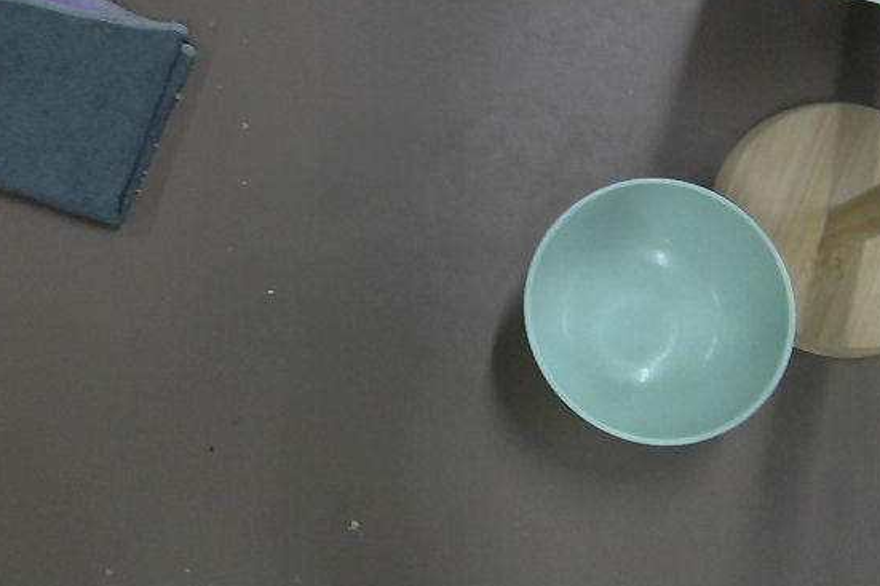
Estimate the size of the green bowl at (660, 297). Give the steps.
Real size ≈ 13.4 cm
Opposite edges: (524, 312), (794, 312)
Apparent size = 794 - 524 = 270 px
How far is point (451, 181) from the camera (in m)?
0.435
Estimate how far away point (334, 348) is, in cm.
41.7
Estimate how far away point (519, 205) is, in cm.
43.3
